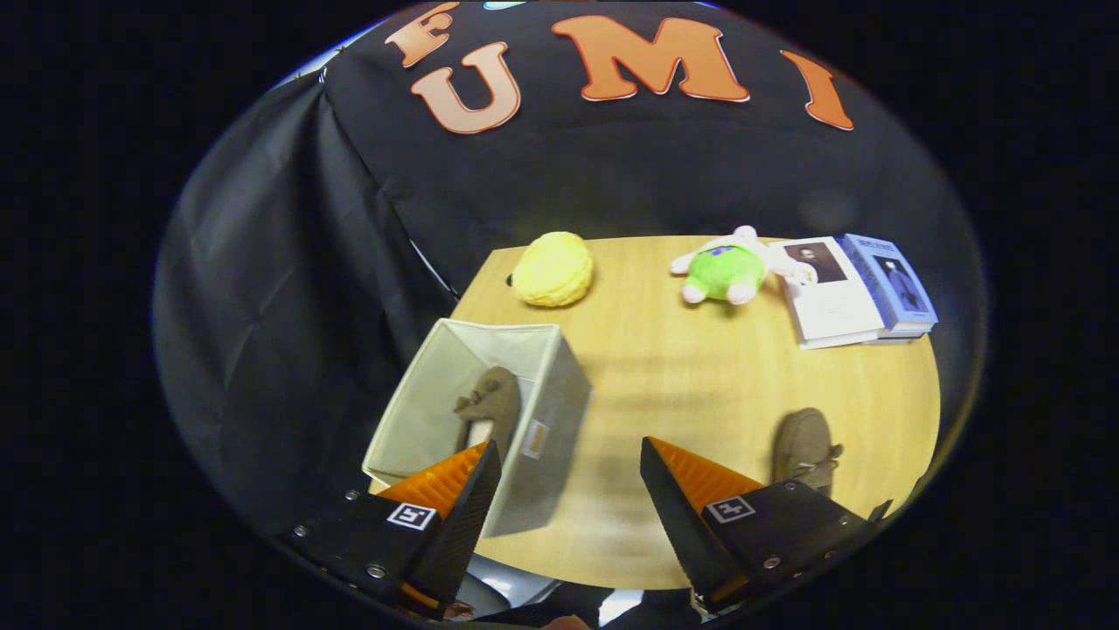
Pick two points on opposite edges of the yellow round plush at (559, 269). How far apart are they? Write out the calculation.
Actual size ≈ 14.1 cm
Opposite edges: (514, 269), (592, 269)
Size in pixels = 592 - 514 = 78 px
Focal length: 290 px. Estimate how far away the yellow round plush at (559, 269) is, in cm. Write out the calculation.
Distance from the camera = focal length × actual size / size in pixels = 290 × 14.1 / 78 = 52.4 cm
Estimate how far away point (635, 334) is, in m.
0.468
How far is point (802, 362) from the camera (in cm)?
33.4
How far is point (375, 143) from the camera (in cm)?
55.3
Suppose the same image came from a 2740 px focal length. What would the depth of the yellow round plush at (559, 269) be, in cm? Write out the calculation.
Distance from the camera = focal length × actual size / size in pixels = 2740 × 14.1 / 78 = 495.3 cm
